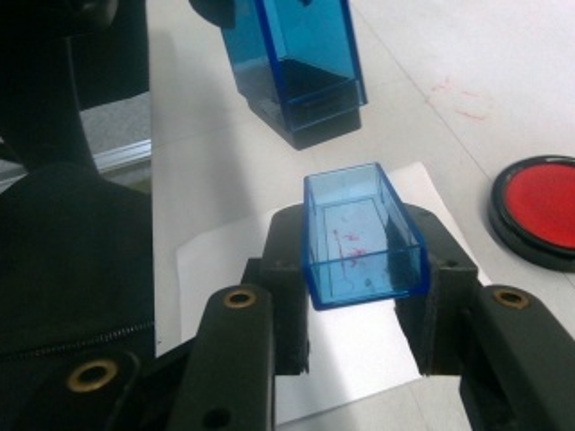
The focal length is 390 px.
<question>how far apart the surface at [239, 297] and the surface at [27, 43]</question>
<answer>36.2 cm.</answer>
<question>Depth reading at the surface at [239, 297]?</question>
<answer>7.5 cm.</answer>
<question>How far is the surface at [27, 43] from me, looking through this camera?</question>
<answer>33.2 cm.</answer>
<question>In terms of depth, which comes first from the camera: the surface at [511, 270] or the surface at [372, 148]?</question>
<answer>The surface at [511, 270].</answer>
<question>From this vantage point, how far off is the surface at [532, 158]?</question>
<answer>20.7 cm.</answer>
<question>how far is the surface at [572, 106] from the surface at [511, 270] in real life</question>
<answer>13.9 cm.</answer>
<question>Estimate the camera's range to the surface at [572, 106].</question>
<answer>24.4 cm.</answer>
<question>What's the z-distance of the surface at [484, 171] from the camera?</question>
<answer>22.4 cm.</answer>
